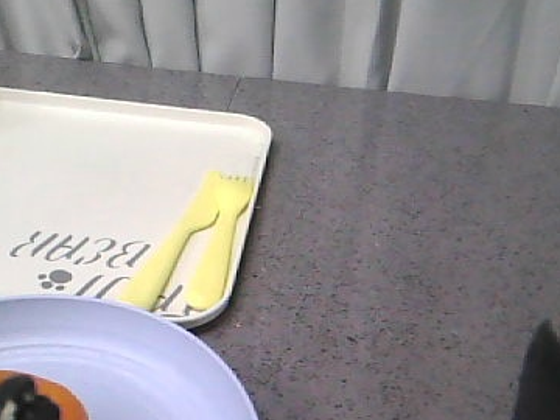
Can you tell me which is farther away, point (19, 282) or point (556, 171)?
point (556, 171)
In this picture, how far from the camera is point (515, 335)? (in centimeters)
roughly 45.4 cm
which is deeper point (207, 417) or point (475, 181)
point (475, 181)
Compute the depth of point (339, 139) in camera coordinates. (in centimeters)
roughly 65.1 cm
